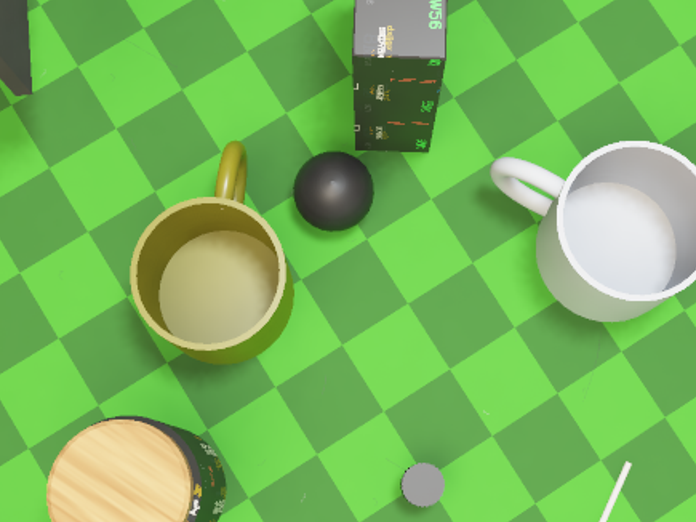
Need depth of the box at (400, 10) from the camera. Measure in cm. 59.9
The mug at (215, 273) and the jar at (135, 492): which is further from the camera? mug
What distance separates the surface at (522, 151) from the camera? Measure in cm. 76.5
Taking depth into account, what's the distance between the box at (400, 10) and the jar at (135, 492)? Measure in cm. 23.5
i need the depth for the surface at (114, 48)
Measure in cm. 77.7
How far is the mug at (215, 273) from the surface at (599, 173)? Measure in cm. 21.1
